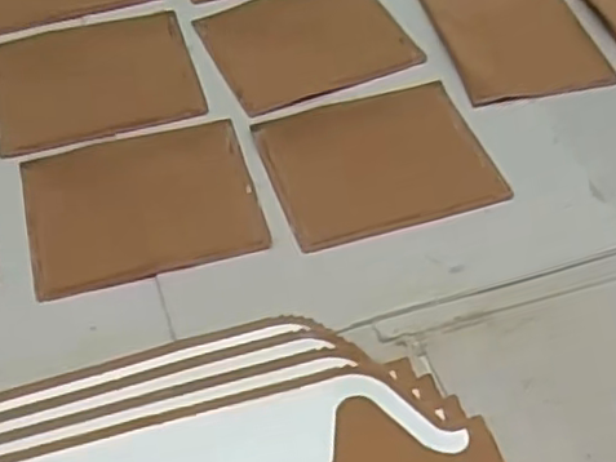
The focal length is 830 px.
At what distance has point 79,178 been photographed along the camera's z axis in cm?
69.8

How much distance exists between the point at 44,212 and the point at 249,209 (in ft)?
0.547

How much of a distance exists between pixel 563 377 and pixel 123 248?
342 millimetres

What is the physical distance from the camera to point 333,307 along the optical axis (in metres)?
0.614

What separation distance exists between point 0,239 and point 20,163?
0.084 meters

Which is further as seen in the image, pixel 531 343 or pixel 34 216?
pixel 34 216

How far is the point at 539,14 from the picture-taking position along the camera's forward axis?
845 millimetres

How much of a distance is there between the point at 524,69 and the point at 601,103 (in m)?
0.077

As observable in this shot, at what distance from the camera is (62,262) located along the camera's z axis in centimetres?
64.2

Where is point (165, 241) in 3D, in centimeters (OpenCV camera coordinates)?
(-11.2, 0.9, 65.7)

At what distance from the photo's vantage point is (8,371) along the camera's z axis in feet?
1.890

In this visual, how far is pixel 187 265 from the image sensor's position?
642 millimetres

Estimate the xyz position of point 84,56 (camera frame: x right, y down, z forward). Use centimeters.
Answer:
(-21.3, -16.7, 79.8)

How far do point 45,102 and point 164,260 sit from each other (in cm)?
21.9

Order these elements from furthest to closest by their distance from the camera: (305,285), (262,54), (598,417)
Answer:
(262,54)
(305,285)
(598,417)

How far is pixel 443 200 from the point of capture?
674 mm

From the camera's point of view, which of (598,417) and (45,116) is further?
(45,116)

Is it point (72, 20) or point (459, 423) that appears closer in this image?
point (459, 423)

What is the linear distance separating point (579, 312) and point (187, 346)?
28.4cm

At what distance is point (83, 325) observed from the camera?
598 mm

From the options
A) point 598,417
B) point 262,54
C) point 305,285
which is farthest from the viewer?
point 262,54

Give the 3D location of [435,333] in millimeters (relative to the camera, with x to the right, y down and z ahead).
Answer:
(93, 74, 602)

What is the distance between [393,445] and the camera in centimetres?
54.5
